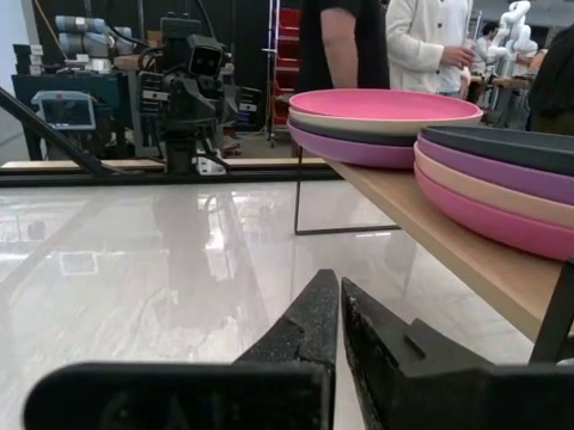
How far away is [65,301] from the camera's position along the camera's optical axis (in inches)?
16.16

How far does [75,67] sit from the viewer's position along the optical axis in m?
2.954

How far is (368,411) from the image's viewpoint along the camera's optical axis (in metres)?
0.076

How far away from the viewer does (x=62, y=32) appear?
288.4 centimetres

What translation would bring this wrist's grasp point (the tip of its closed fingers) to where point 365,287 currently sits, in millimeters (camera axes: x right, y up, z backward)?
(80, -67, -347)

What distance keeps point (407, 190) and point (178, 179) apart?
1.769ft

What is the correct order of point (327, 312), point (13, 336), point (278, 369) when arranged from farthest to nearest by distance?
point (13, 336)
point (327, 312)
point (278, 369)

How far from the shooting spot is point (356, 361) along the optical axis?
0.084 m

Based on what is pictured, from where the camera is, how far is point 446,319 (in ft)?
1.302

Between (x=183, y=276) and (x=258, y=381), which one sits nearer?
(x=258, y=381)

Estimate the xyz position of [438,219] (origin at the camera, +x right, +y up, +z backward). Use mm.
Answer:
(100, -3, -254)

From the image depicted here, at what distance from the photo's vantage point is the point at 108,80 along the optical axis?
9.216 feet

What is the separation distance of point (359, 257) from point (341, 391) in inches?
9.34

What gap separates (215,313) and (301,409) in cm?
38.2

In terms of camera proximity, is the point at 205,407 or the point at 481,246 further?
the point at 481,246

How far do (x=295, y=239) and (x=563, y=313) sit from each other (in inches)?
16.73

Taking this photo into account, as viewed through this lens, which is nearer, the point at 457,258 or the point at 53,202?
the point at 457,258

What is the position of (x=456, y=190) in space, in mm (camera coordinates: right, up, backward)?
(96, 14, -218)

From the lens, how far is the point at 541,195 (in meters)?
0.178

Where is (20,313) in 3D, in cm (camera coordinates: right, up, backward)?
(-26.6, -9.9, -38.9)

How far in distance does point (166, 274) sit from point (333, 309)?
0.421 meters

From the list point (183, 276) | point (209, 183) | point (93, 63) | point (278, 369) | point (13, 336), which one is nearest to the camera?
point (278, 369)

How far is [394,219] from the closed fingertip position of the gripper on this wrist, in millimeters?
180

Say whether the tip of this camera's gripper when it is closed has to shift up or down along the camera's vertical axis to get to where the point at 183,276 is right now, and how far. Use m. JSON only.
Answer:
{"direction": "down", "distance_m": 0.055}

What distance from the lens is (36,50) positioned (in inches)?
113.00

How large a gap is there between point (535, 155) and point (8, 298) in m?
0.483

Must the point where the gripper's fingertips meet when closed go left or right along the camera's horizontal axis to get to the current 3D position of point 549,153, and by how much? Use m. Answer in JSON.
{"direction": "right", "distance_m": 0.106}
